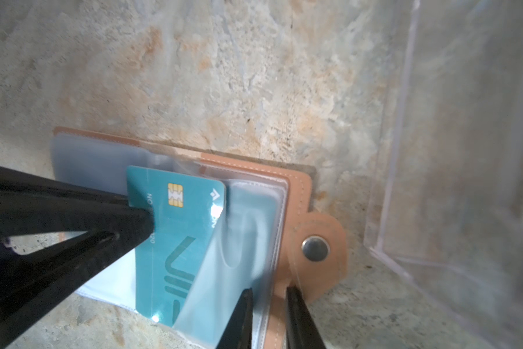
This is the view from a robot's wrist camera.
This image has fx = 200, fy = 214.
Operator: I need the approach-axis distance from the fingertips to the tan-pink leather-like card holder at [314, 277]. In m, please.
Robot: Along where the gripper points, the separation between its tips and the tan-pink leather-like card holder at [314, 277] is 0.005 meters.
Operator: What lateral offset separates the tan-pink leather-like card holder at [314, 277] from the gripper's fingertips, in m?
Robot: I need to move sideways to line up with the tan-pink leather-like card holder at [314, 277], and the move is 0.021 meters to the right.
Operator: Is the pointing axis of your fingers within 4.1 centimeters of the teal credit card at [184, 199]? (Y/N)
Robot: N
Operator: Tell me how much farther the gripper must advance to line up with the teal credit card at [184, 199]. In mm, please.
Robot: Along where the gripper points, the separation between its tips and the teal credit card at [184, 199] is 28 millimeters.
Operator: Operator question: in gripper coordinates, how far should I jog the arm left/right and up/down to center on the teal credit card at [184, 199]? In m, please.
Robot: Aligning the claw with the teal credit card at [184, 199] in the gripper's frame takes 0.047 meters to the left and 0.035 meters up.
